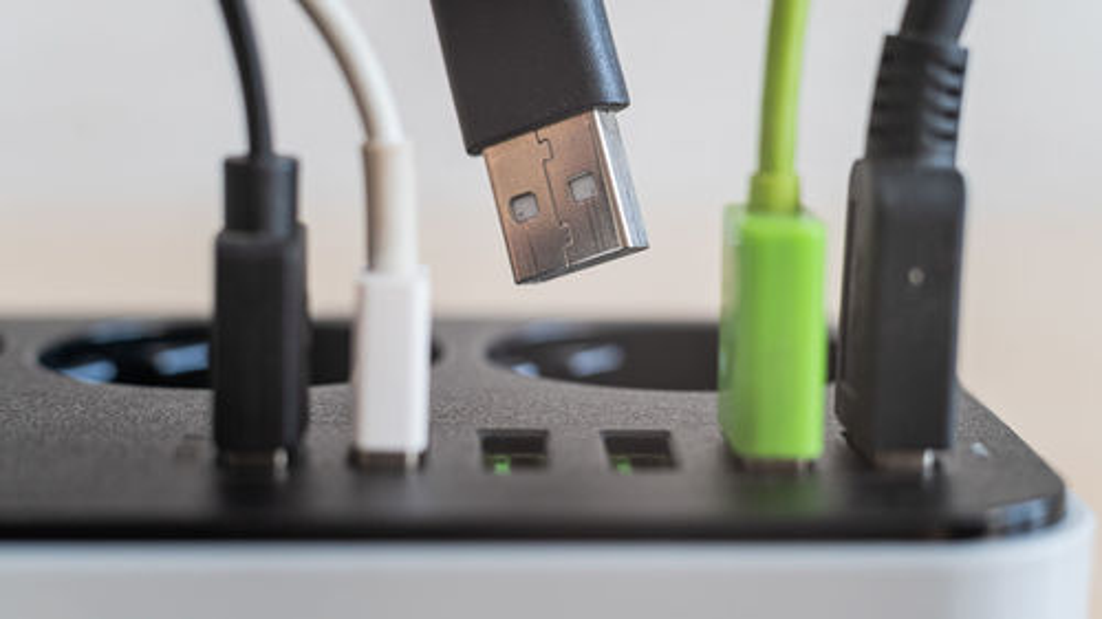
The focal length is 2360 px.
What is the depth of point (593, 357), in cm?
26.1
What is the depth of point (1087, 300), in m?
0.317
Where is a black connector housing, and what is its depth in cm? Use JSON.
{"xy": [906, 256], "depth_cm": 17.9}
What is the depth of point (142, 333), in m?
0.251
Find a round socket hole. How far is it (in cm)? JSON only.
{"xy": [177, 353], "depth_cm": 25.1}
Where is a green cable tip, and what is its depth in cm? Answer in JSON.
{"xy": [772, 335], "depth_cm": 18.1}
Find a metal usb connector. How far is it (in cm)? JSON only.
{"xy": [565, 197], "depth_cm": 19.6}
